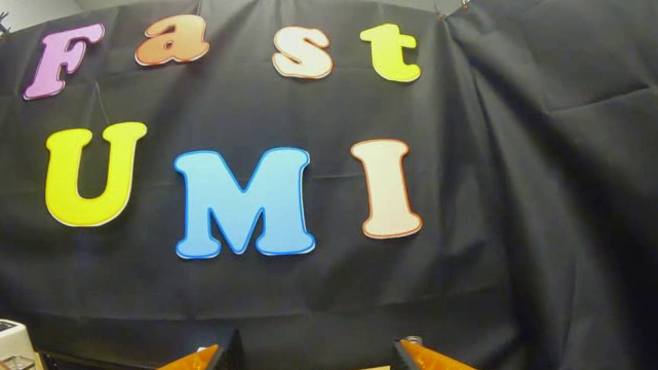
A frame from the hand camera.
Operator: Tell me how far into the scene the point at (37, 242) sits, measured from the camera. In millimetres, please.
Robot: about 647 mm
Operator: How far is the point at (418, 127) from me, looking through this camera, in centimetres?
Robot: about 90.5 cm
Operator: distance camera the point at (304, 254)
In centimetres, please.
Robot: about 78.0 cm
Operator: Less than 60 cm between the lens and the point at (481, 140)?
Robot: no
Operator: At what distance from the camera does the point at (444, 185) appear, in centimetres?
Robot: about 88.0 cm
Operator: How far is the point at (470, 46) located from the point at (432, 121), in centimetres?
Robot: about 40.6 cm
